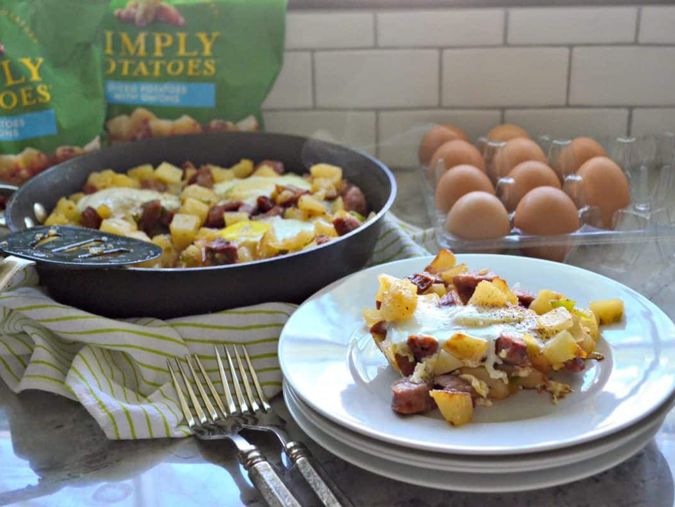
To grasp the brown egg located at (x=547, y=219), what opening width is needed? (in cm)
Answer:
5
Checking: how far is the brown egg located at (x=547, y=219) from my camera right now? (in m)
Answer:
0.87
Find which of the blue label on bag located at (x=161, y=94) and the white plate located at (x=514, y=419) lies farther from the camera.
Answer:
blue label on bag
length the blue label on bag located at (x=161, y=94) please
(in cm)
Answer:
9
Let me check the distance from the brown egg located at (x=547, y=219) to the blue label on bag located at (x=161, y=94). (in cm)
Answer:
35
